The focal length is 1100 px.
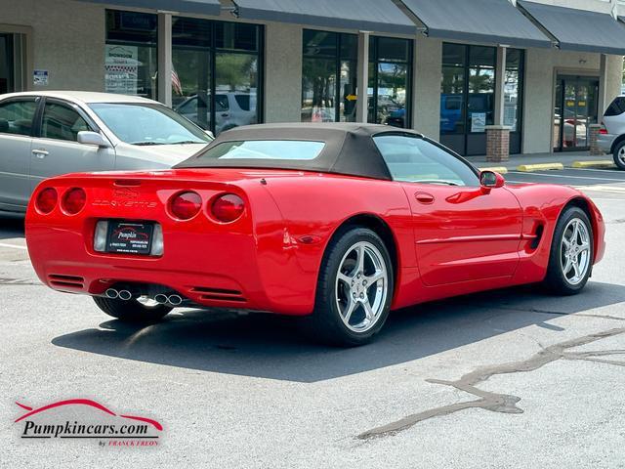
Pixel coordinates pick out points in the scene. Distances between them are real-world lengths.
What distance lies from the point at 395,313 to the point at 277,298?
1999mm

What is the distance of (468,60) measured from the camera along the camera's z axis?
92.5ft

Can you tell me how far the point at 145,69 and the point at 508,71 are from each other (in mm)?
12676

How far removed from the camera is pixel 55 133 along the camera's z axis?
39.5 ft

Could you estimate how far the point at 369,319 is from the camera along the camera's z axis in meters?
6.52

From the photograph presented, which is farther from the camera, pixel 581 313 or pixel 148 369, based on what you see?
pixel 581 313

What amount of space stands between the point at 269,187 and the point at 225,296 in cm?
64

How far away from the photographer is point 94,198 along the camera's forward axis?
6.30 meters

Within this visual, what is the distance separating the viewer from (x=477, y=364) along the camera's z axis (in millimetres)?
6129

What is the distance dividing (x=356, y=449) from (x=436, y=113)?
23.1 meters

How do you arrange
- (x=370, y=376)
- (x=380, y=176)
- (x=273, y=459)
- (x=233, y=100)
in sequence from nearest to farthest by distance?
(x=273, y=459)
(x=370, y=376)
(x=380, y=176)
(x=233, y=100)

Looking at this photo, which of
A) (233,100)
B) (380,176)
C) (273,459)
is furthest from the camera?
(233,100)

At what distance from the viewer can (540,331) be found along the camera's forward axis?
7.10 m

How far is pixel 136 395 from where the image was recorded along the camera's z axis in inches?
211

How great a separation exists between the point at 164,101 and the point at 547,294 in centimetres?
1157

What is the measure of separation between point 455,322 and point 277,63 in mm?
16367

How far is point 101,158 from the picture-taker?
11492mm

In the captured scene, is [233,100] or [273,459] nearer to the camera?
[273,459]

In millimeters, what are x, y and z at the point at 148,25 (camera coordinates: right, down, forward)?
(-3034, -3867, 20375)

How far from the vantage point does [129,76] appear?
20.2 meters

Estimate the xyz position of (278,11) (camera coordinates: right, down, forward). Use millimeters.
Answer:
(-596, -3948, 19438)

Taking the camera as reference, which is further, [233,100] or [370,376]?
[233,100]

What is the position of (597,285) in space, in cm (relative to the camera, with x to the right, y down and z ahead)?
(233, 42, 899)
